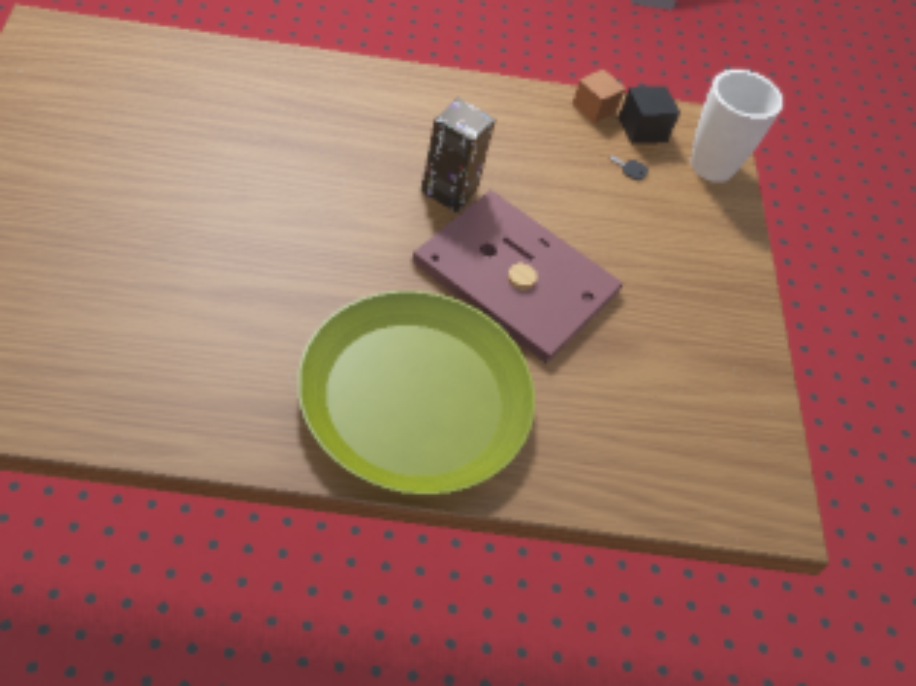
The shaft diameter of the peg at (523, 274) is 2.8 cm.
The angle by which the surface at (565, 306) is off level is 1°.
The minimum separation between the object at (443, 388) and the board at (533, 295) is 1.6 cm.
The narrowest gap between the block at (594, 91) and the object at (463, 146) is 19.1 cm.
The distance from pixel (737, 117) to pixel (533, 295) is 30.1 cm.
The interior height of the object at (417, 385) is 2.0 cm.
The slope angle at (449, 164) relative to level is 89°.
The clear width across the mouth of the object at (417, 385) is 21.4 cm.
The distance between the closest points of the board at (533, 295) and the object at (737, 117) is 20.7 cm.
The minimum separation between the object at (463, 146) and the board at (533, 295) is 1.1 cm.
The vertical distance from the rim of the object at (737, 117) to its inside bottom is 10.8 cm.
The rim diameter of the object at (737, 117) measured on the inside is 6.8 cm.
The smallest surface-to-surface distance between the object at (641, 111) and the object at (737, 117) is 2.4 cm.
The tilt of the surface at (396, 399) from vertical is 90°.
